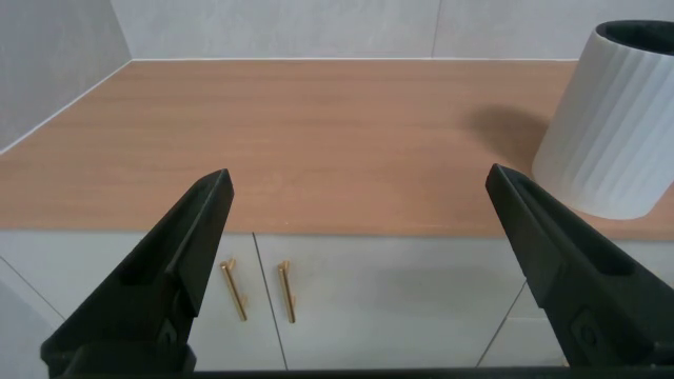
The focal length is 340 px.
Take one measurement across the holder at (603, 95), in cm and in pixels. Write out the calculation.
Real size ≈ 22.7 cm
Endpoints: (603, 23), (603, 217)
Apparent size = 217 - 23 = 194 px
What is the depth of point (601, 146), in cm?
37.8
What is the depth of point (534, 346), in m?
0.681
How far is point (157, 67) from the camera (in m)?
0.831
